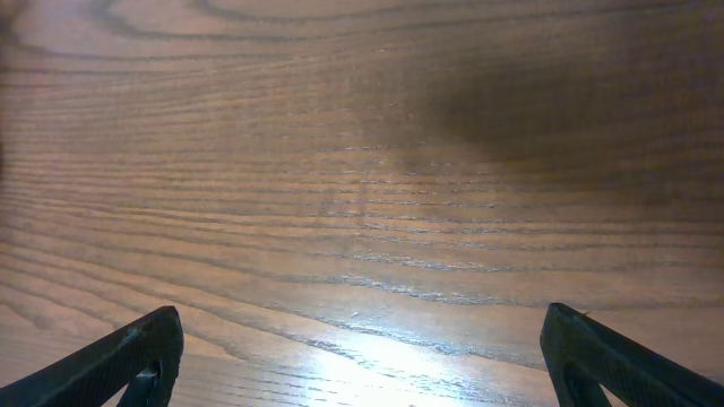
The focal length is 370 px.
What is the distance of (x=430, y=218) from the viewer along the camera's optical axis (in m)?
0.20

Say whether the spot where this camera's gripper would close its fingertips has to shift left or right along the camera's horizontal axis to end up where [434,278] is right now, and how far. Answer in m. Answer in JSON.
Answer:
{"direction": "right", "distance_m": 0.041}

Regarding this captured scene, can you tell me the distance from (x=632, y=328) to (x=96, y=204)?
0.34m

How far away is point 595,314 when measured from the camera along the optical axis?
6.74 inches

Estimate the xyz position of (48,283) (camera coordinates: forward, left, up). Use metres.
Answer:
(0.279, 0.239, -0.063)

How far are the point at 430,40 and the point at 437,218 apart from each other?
0.327 feet

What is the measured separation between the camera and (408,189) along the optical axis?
20.2 centimetres

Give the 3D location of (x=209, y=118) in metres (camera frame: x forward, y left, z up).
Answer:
(0.245, 0.100, 0.056)

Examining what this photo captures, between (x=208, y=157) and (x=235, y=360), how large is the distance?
0.13 meters

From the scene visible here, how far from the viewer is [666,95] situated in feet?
0.55

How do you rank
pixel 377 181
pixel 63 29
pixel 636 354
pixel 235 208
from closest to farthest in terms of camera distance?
pixel 636 354, pixel 377 181, pixel 235 208, pixel 63 29

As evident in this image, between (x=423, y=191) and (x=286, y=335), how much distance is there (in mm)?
116

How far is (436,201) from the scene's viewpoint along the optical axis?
197 mm

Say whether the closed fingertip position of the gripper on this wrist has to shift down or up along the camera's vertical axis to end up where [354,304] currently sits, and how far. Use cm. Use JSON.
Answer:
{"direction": "down", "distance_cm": 2.3}

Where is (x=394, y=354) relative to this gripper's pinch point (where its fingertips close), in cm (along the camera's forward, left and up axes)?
(10.3, -1.9, -4.8)

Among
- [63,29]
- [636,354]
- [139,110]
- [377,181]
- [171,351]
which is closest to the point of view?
[636,354]

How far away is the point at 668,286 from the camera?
0.16m

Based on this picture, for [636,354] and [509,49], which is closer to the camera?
[636,354]

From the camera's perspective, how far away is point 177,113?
254 mm

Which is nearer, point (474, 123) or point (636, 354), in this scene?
point (636, 354)

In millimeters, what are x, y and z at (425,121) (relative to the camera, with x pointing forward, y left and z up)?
(202, -37, 44)

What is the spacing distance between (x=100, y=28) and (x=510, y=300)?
34.6cm

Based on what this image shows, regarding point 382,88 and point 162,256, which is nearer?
point 382,88

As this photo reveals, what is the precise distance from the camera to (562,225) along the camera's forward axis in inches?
7.01

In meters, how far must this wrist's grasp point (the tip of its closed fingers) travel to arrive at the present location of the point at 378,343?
0.12

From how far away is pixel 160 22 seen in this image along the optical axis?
0.26 metres

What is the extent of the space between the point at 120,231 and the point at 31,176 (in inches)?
4.22
